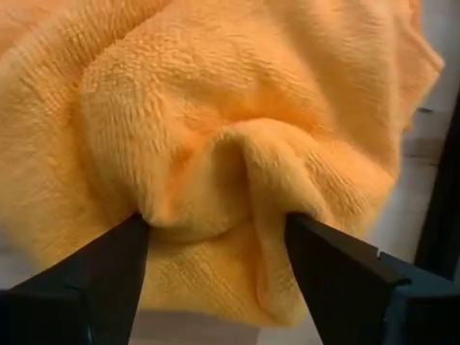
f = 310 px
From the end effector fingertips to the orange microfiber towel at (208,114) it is 39 mm.
